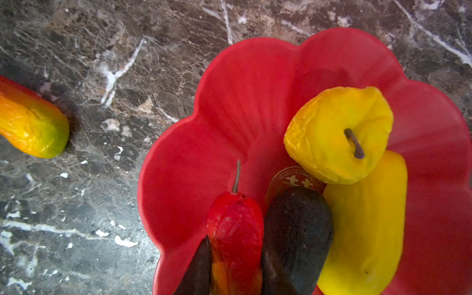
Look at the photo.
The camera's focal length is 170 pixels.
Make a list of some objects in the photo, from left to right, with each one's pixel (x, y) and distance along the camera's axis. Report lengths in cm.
red bowl: [246, 99], 14.2 cm
dark avocado: [298, 226], 11.7 cm
yellow mango: [315, 138], 10.9 cm
yellow mango: [363, 257], 11.7 cm

